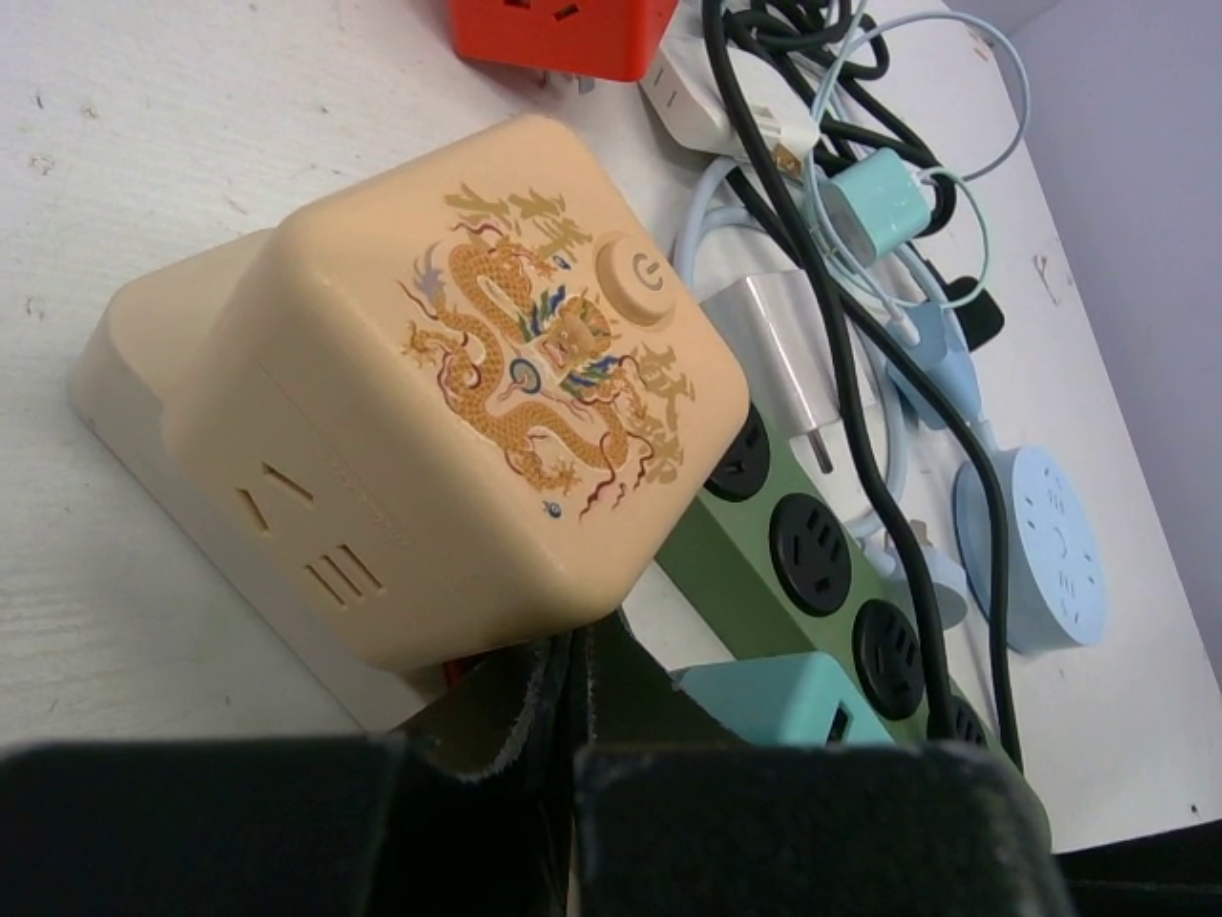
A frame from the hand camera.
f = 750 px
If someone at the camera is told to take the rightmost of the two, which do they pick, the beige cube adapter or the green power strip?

the green power strip

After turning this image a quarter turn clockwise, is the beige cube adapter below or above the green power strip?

above

